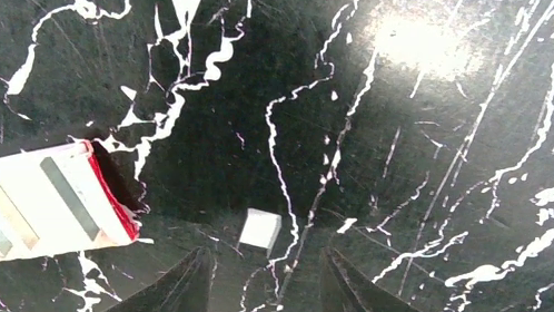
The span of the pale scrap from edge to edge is 1.3cm.
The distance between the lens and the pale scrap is 16.4cm.
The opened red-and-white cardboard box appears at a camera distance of 15.8cm.
